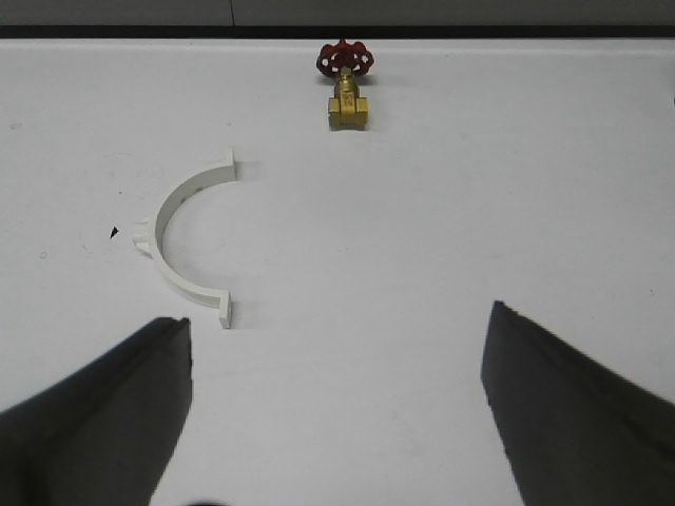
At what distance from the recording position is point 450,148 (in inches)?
18.08

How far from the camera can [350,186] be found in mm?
433

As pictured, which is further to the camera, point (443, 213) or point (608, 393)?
point (443, 213)

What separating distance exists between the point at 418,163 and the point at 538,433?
371mm

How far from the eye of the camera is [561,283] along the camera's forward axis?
1.280 feet

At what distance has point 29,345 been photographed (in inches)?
13.84

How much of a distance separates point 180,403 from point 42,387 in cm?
28.8

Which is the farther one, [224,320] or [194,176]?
[194,176]

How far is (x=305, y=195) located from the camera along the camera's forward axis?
1.399 feet

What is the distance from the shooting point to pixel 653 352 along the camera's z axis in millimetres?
363

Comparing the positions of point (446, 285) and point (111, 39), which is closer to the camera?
point (446, 285)

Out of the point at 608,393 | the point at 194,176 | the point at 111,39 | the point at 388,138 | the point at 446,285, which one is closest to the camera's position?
the point at 608,393

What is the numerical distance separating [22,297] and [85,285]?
4.2cm

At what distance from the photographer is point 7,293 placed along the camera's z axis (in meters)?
0.37

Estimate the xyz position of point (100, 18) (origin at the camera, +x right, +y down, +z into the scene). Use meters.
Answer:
(-0.232, -0.207, 0.510)

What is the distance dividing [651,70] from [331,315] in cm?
41.6

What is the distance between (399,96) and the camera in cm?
49.2

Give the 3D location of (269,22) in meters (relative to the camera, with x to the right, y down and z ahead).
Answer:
(-0.069, -0.209, 0.524)

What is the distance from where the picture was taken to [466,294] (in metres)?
0.38

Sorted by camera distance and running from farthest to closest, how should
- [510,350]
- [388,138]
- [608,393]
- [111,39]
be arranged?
[111,39], [388,138], [510,350], [608,393]

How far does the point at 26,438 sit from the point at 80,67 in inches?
19.99

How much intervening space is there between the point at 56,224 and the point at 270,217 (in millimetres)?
164

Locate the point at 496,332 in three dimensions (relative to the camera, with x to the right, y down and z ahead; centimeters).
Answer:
(3.3, 2.2, 11.0)
